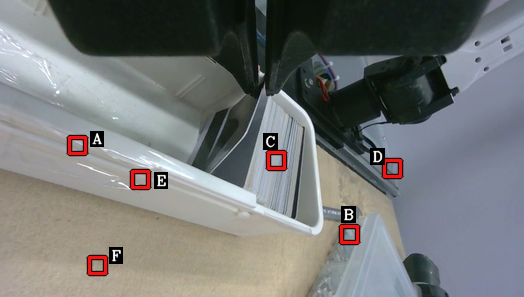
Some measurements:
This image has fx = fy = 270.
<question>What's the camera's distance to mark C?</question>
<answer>17.3 cm.</answer>
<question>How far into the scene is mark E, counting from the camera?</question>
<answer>10.6 cm.</answer>
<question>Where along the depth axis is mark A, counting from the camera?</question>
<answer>8.5 cm.</answer>
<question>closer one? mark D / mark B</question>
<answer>Mark B.</answer>
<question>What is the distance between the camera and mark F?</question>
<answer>12.7 cm.</answer>
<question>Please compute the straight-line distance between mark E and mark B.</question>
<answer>26.6 cm.</answer>
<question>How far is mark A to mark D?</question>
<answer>66.5 cm.</answer>
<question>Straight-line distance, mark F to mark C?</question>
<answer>11.1 cm.</answer>
